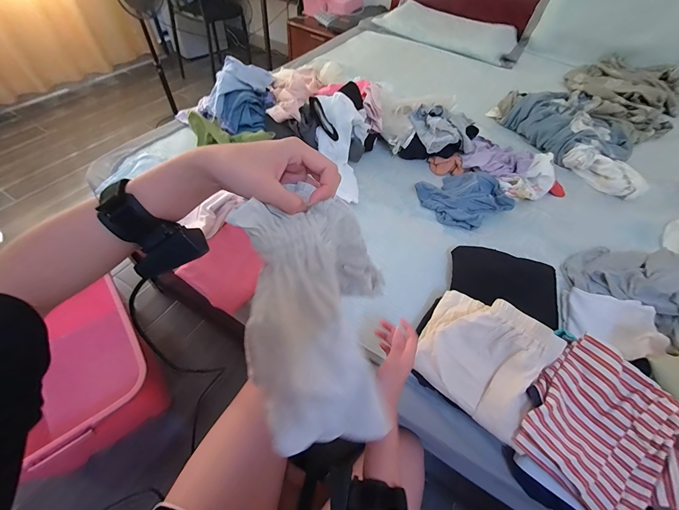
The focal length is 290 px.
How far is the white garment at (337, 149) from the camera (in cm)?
82.9
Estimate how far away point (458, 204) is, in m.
0.786
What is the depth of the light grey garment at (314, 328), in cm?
31.7
